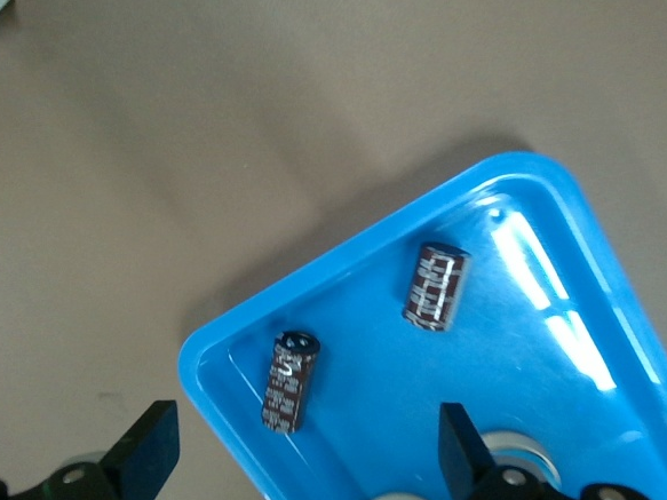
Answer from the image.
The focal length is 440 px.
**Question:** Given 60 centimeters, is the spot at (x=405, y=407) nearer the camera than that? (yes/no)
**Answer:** yes

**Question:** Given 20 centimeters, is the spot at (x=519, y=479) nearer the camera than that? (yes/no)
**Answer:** yes

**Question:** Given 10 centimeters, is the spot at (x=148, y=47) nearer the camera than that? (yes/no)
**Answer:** no

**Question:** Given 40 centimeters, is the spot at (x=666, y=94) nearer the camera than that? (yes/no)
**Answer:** yes

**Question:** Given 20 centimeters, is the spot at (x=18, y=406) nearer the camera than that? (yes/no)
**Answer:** no

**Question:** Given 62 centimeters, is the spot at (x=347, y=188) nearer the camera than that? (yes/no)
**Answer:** yes

